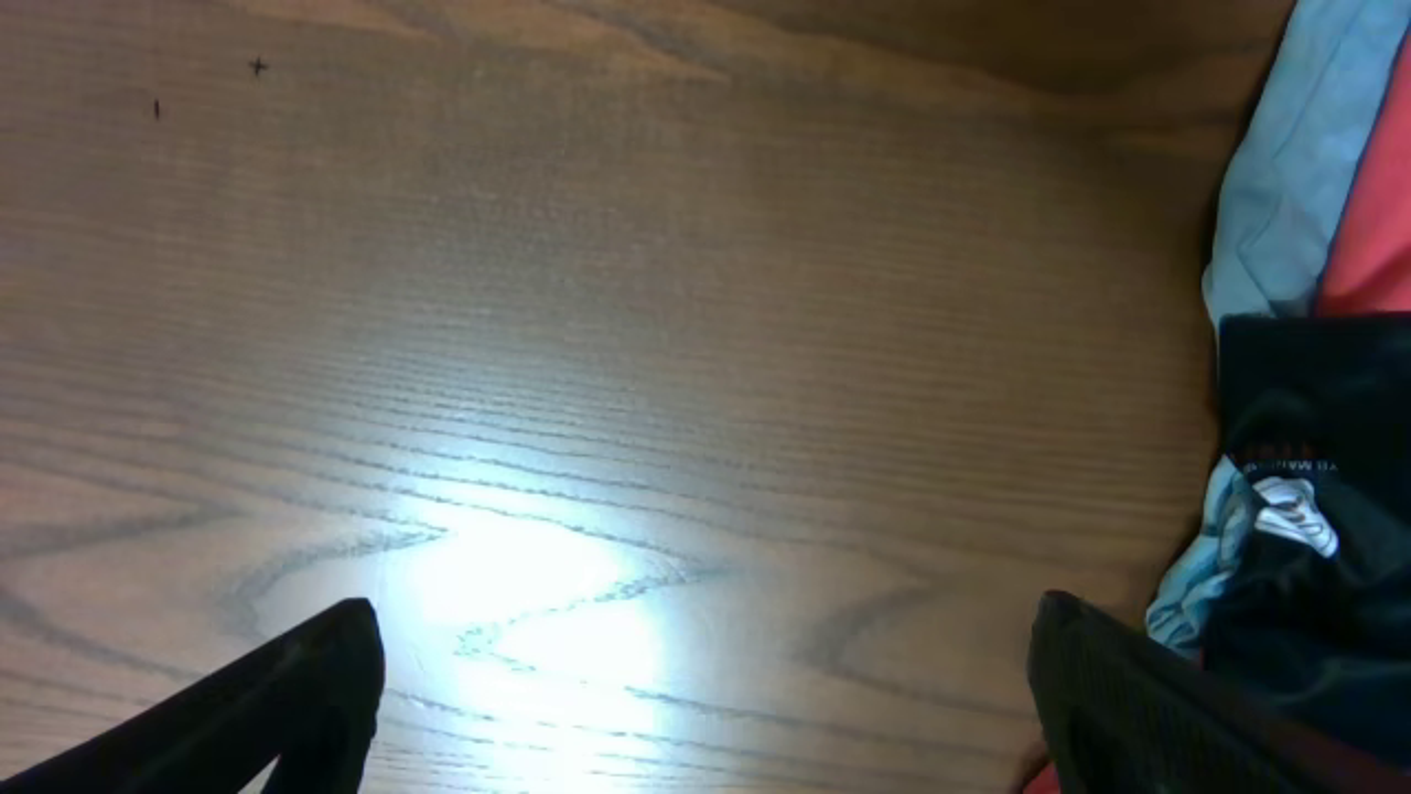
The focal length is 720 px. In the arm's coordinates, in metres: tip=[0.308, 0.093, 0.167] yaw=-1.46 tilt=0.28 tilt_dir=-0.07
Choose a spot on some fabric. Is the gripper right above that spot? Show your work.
Fabric: at (1363, 287)
Going straight down, the gripper lands at: (677, 416)
Gap right in the image: about 0.250 m
Gap up in the image: about 0.049 m
Image right, in the arm's axes = (cos(yaw), sin(yaw)) = (cos(-1.46), sin(-1.46)) = (0.111, -0.994)
Image up, in the arm's axes = (-sin(yaw), cos(yaw)) = (0.994, 0.111)
Move = gap right * image right + gap up * image up = 0.250 * (0.111, -0.994) + 0.049 * (0.994, 0.111) = (0.076, -0.243) m
New position = tip + move = (0.308, 0.093) + (0.076, -0.243) = (0.384, -0.150) m
Length of the move = sqrt(0.076^2 + (-0.243)^2) = 0.255 m
Lined up (within 0.02 m)? 0.255 >= 0.02, so no
